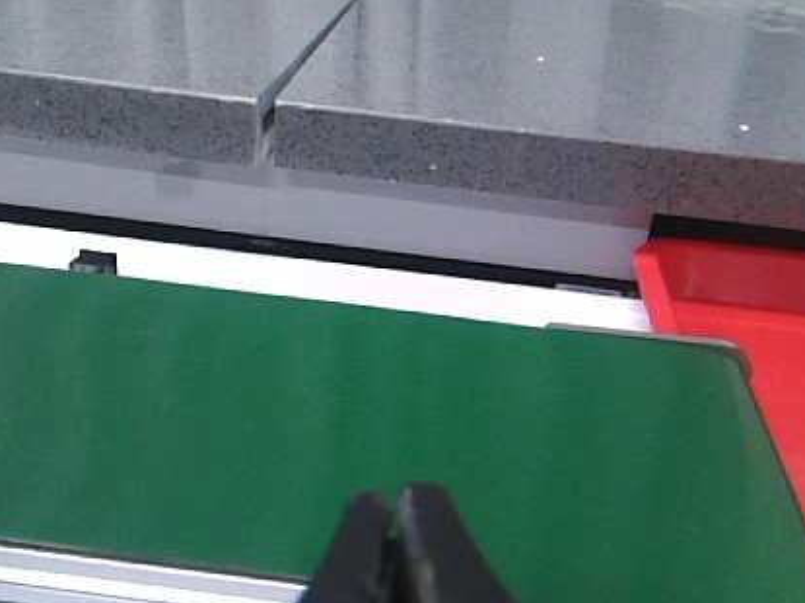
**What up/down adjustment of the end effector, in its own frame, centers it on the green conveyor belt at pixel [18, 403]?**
Down 2.7in

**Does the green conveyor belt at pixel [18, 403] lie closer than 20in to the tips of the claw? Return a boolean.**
True

